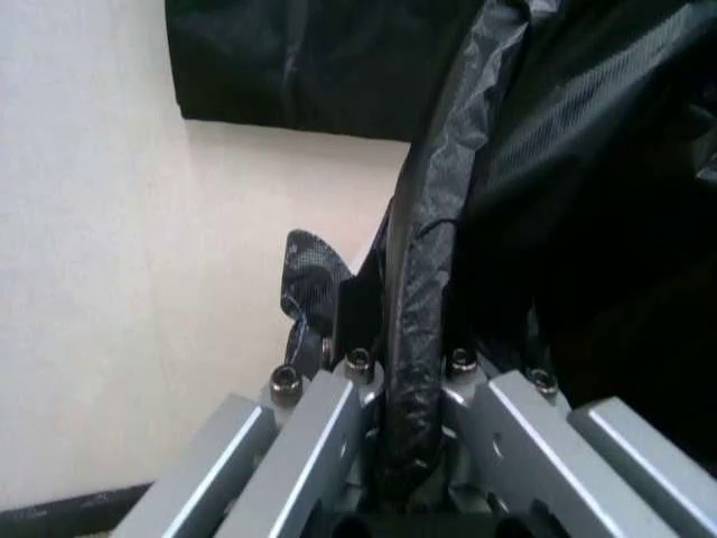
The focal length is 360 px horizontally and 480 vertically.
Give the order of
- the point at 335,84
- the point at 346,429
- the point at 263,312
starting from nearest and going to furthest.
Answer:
the point at 346,429 → the point at 335,84 → the point at 263,312

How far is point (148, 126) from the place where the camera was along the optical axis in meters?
0.293

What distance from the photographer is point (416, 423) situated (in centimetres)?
9.0

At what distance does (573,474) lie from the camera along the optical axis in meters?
0.062

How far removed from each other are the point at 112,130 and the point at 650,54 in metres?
0.336

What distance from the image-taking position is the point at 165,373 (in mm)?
400

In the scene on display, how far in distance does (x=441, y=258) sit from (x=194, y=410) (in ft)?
1.400

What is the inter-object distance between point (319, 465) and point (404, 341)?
0.031 m

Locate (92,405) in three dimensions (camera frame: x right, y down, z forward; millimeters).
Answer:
(-288, 110, 392)

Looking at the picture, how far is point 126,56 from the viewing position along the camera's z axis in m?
0.269

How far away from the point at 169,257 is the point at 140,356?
0.332ft

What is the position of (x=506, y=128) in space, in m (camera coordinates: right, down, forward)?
(0.044, -0.031, 0.106)

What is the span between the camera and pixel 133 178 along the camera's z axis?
30.7cm

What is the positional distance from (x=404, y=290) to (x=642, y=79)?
82mm

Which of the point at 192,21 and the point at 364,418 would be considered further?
the point at 192,21

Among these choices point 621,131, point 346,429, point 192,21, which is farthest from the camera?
point 192,21

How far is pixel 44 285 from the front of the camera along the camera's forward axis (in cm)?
32.4

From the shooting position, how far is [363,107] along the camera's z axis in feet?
0.991

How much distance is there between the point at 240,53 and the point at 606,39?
236 mm

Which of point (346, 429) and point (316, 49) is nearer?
point (346, 429)

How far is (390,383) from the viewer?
0.297 feet

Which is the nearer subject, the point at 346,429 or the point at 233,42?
the point at 346,429

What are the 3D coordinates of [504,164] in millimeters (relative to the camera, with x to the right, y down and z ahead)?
(44, -24, 108)
